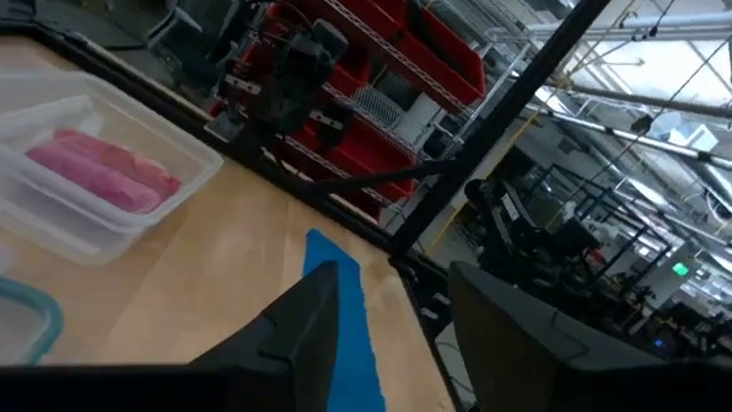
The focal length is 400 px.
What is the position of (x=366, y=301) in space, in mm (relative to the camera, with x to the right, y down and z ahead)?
(1, 134, 558)

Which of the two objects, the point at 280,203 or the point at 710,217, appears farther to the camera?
the point at 710,217

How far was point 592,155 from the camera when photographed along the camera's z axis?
4.536m

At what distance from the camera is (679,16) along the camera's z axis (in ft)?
10.292

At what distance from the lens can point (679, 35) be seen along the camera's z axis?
10.539ft

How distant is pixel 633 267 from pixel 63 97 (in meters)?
4.546

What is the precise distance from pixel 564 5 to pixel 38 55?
4.541m

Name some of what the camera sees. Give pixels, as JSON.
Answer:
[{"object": "bandage", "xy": [345, 315]}]

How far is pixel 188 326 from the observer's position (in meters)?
0.317

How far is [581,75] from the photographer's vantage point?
430.6cm

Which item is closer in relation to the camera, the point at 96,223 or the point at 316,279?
the point at 316,279

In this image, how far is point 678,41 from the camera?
131.01 inches

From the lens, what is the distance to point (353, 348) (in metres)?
0.440

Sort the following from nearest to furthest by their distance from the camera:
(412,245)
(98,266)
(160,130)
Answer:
(98,266), (160,130), (412,245)

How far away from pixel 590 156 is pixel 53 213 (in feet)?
16.733

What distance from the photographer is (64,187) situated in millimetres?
298

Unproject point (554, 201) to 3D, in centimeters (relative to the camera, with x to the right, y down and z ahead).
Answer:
(203.0, -5.3, 430.5)

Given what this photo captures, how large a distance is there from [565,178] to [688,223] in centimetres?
145.8
